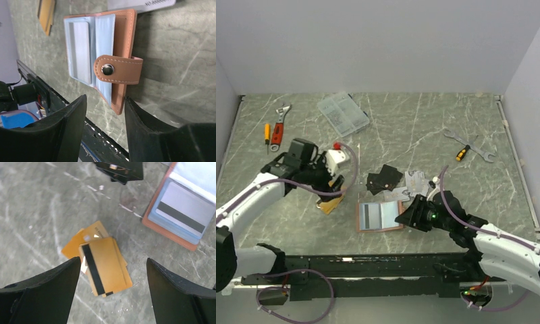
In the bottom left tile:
Q1. Is the gripper more to the left than the silver striped card @ <184, 209> is? Return a boolean.
A1. true

Q2. Give the along-axis distance from the fingertip plane to the silver striped card @ <184, 209>.
A2. 4.3 inches

